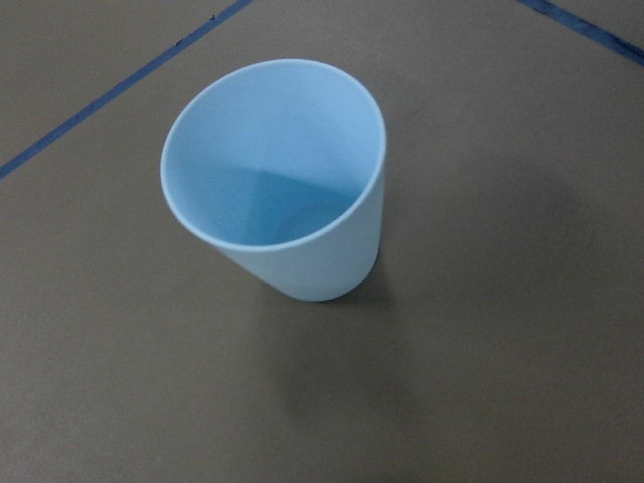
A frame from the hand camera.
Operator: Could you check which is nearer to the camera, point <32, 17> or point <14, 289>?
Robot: Point <14, 289>
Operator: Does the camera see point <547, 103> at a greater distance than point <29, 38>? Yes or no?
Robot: No
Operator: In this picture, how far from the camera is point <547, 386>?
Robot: Around 18 centimetres
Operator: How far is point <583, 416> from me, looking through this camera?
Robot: Around 18 centimetres
